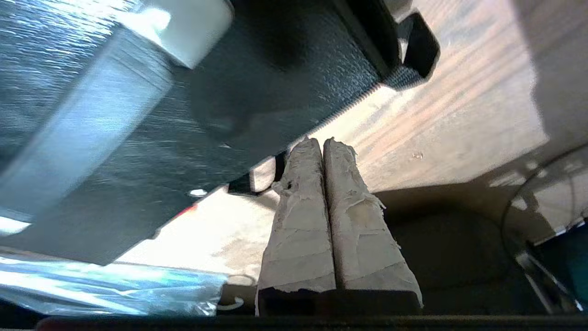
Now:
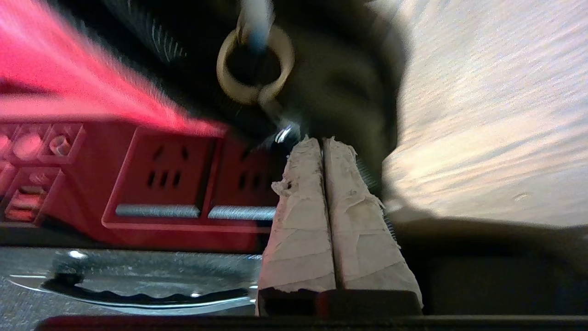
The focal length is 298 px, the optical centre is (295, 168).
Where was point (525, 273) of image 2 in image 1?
[449, 228]
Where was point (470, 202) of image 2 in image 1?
[382, 173]
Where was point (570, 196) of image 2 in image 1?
[453, 148]
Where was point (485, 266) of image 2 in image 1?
[417, 232]
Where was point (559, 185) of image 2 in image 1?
[439, 139]
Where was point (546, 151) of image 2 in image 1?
[411, 108]
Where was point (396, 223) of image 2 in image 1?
hidden
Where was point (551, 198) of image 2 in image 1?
[441, 153]
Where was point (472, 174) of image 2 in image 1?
[368, 144]
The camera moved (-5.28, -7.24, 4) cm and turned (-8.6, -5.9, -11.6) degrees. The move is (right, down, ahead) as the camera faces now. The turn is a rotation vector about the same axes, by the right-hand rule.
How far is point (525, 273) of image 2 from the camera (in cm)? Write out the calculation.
Same point in image 1: (449, 228)
Lens distortion: small
Corrected for the turn = (449, 228) rotated by (8.6, 5.9, 11.6) degrees = (474, 218)
Disparity in y = 218 - 273 = -55 px
Pixels from centre = 218 - 168 = 50 px
Depth = (focal length × move down - pixels from centre × move ahead) / disparity = (298 × (-7.24) - 50 × 4) / (-55) = (-2157.52 - 200) / (-55) = -2357.52 / (-55) = 42.9 cm
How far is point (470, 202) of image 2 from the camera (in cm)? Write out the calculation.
Same point in image 1: (382, 173)
Lens distortion: small
Corrected for the turn = (382, 173) rotated by (8.6, 5.9, 11.6) degrees = (418, 149)
Disparity in y = 149 - 202 = -53 px
Pixels from centre = 149 - 168 = -19 px
Depth = (focal length × move down - pixels from centre × move ahead) / disparity = (298 × (-7.24) - (-19) × 4) / (-53) = (-2157.52 - (-76)) / (-53) = -2081.52 / (-53) = 39.3 cm
